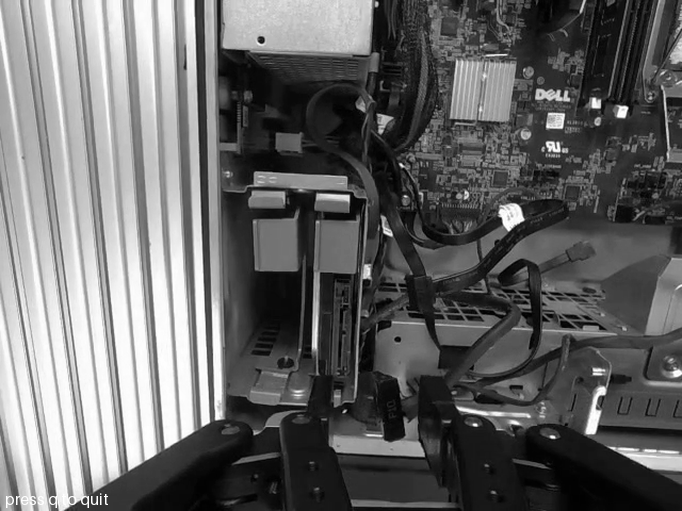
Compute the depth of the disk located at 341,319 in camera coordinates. about 8.7 inches
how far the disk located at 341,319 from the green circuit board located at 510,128 about 8.1 inches
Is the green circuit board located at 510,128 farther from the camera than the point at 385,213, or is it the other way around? the green circuit board located at 510,128
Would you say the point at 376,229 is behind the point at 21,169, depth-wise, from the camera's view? no
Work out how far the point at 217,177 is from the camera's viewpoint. about 7.4 inches
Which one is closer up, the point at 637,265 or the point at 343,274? the point at 343,274
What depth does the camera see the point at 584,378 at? about 9.0 inches
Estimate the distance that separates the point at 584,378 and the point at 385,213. about 5.6 inches
